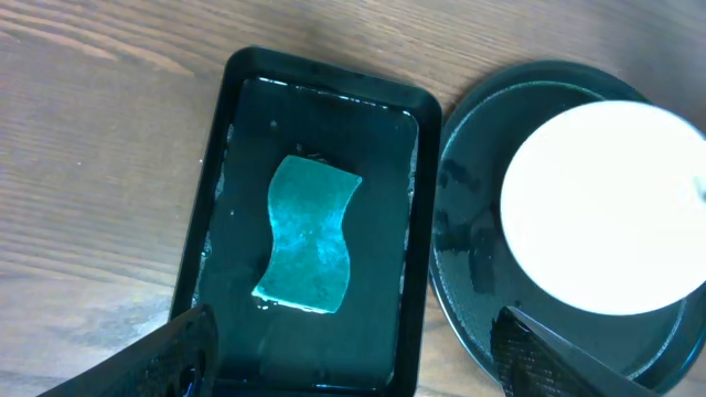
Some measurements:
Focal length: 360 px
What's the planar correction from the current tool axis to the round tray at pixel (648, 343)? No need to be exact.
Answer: Right 0.31m; down 0.23m.
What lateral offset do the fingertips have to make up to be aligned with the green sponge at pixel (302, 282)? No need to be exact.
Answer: Left 0.04m.
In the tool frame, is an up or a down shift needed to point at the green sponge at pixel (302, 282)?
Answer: Down.
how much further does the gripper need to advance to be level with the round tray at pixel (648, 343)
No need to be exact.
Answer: Roughly 0.20m.
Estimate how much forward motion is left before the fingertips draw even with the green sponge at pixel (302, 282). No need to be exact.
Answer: Roughly 0.15m.
